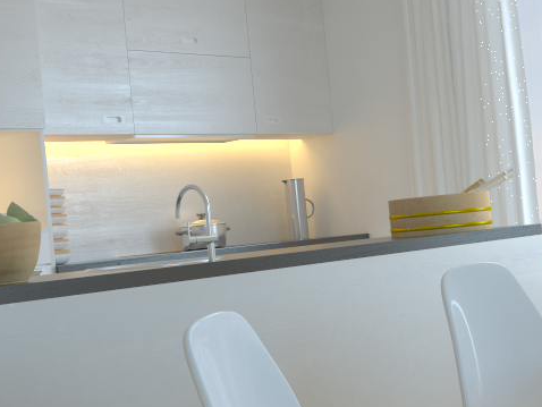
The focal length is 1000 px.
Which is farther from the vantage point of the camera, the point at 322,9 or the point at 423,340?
the point at 322,9

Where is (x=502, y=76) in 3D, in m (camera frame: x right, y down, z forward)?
(1.15, -0.63, 4.95)

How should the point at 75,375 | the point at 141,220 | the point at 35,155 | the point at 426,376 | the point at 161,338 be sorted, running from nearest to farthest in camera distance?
1. the point at 75,375
2. the point at 161,338
3. the point at 426,376
4. the point at 35,155
5. the point at 141,220

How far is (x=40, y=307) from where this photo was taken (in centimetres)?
230

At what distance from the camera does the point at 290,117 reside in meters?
5.65

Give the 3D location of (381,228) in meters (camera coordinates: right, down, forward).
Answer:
(0.62, 0.14, 5.64)

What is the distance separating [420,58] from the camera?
5.29 meters

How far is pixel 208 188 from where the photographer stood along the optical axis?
5.71 meters

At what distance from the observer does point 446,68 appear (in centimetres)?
515

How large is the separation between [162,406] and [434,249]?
1.16 metres

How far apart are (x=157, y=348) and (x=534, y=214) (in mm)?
2836

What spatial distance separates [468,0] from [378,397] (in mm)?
2661

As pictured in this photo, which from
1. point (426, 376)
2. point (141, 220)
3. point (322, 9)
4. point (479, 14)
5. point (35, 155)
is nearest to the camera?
point (426, 376)

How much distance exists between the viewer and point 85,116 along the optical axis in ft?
15.6

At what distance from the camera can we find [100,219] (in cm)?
522

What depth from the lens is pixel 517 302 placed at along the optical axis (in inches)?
91.2

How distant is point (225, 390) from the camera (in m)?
1.49

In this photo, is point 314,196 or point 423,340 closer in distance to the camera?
point 423,340

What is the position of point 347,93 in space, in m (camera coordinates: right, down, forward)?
(0.44, -0.63, 5.78)

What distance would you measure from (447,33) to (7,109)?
2.26m

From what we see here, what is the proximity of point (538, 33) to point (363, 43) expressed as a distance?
3.56 feet

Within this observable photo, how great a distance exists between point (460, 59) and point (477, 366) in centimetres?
316

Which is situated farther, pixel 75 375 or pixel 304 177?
pixel 304 177
